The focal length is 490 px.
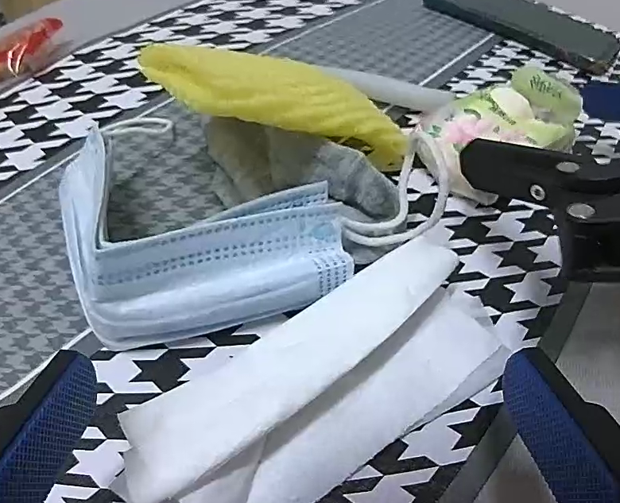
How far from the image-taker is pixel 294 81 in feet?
0.592

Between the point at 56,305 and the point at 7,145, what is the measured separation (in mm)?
137

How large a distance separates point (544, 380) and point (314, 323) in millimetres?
71

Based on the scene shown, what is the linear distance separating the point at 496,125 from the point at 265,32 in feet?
0.646

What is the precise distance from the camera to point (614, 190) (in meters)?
0.116

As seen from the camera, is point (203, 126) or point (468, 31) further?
point (468, 31)

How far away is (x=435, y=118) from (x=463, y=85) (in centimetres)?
7.6

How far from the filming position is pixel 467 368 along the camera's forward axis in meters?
0.149

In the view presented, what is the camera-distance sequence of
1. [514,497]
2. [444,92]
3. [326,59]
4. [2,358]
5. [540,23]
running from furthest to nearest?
[540,23]
[326,59]
[444,92]
[2,358]
[514,497]

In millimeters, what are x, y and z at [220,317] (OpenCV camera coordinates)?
(-29, 21, 155)

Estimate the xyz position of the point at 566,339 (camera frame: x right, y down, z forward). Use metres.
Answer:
(0.093, 0.034, 0.160)

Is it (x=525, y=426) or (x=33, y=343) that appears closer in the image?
(x=525, y=426)

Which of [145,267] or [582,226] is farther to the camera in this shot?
[145,267]

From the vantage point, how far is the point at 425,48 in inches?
12.32

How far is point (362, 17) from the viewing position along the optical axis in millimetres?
350

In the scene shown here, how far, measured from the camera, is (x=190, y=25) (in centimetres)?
34.8

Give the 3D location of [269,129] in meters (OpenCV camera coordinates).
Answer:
(-0.016, -0.049, 0.191)

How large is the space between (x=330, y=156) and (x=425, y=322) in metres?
0.069

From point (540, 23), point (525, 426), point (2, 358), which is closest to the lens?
point (525, 426)

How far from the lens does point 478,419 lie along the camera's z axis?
5.60 inches

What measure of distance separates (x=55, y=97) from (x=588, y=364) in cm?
33.0

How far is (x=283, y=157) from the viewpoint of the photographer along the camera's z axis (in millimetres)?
187

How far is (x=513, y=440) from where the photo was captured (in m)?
0.137
